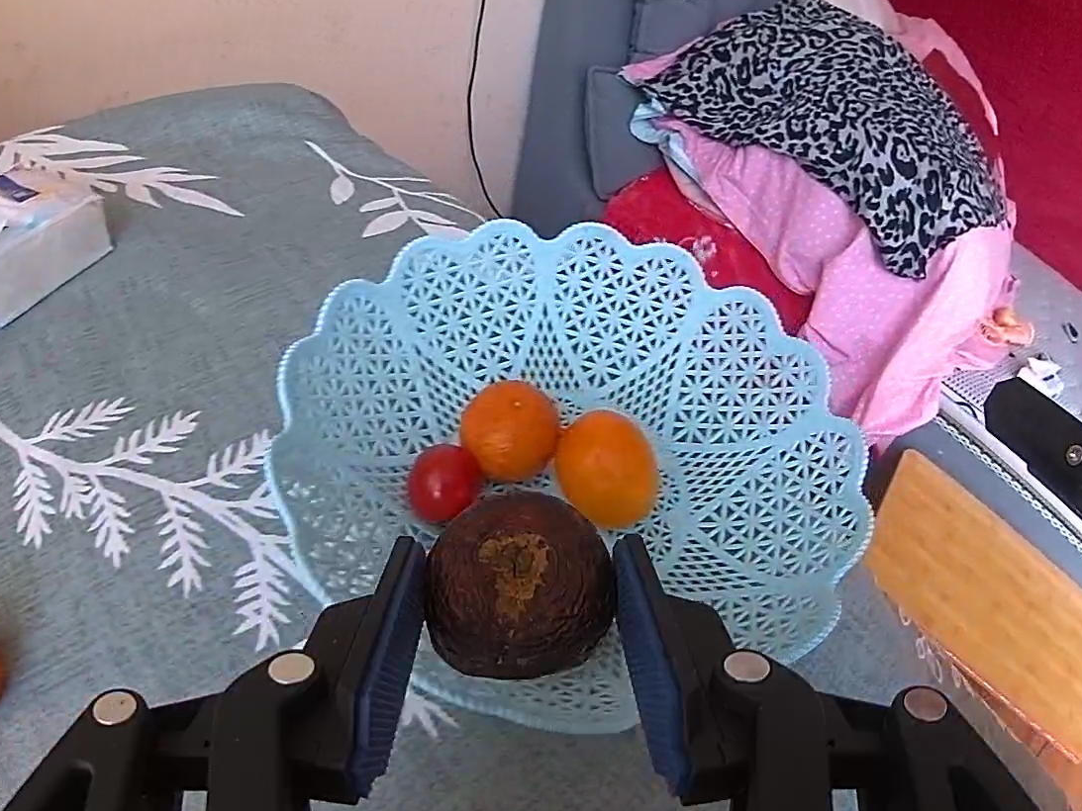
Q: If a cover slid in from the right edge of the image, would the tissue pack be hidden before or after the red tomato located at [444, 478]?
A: after
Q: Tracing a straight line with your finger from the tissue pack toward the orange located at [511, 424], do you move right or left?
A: right
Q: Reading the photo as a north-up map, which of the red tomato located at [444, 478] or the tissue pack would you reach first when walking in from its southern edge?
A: the red tomato
